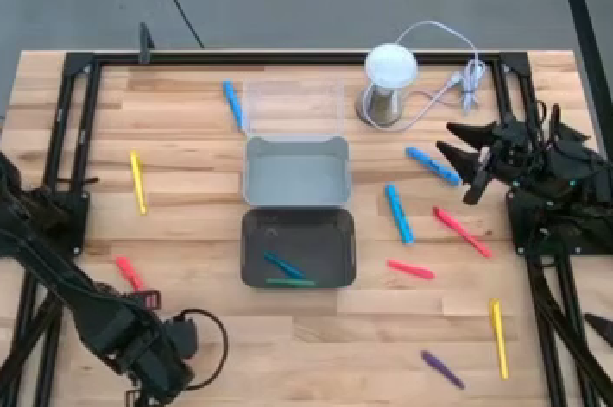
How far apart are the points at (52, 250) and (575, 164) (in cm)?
70.1
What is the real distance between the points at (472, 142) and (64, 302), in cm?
67.1
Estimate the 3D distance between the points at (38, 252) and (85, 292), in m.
0.07
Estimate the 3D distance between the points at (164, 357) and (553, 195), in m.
0.61
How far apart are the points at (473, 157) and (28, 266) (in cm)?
64.2
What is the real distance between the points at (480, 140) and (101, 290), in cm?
63.5
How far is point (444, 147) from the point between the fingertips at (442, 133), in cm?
3.5
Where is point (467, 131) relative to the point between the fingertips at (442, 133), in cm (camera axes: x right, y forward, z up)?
4.2, 0.4, 0.3
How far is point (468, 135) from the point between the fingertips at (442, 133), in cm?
4.7
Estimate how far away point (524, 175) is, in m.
0.85
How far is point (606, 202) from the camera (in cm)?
83.2
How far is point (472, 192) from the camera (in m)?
0.84
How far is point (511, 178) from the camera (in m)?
0.87
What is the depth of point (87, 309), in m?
0.67
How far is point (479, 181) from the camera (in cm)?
82.4
